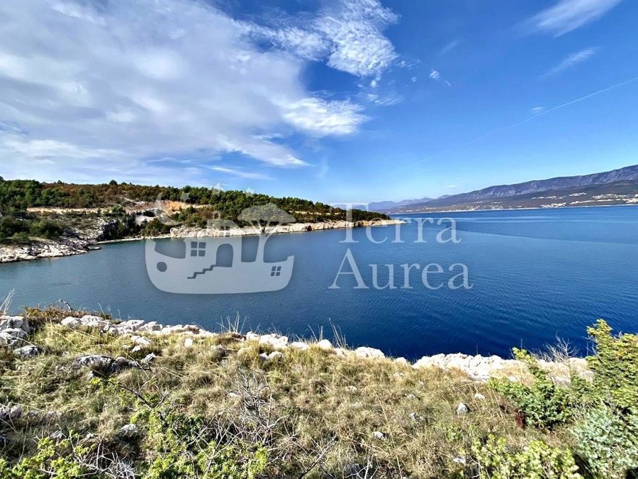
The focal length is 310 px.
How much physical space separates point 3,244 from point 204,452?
45485 mm

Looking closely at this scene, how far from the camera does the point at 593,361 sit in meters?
4.61

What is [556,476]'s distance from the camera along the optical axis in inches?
97.9

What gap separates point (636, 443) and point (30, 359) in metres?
7.33

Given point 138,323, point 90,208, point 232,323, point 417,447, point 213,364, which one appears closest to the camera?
point 417,447

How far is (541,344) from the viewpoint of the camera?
42.6 ft

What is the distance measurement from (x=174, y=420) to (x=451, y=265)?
27.8 metres

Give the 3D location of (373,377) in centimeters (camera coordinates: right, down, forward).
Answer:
(111, 286, 656)

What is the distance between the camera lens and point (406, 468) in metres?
3.48

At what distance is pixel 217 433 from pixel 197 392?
5.13ft

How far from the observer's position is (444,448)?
3838mm

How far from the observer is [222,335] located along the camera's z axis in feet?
27.0

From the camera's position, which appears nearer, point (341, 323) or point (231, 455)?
point (231, 455)

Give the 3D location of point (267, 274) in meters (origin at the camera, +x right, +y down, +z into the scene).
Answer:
(-4.29, 2.93, 25.44)

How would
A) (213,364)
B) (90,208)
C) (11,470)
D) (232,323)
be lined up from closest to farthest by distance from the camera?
(11,470) → (213,364) → (232,323) → (90,208)

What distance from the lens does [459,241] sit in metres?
45.0

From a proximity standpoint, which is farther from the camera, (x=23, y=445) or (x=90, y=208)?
(x=90, y=208)

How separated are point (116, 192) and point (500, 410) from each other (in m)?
74.2

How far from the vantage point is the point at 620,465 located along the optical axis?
2.84m

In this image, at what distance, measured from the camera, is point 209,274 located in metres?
25.4

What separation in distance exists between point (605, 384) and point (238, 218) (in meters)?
62.6

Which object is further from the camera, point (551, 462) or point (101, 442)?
point (101, 442)

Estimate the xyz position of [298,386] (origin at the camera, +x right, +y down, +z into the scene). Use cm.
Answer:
(-38, 260, 552)
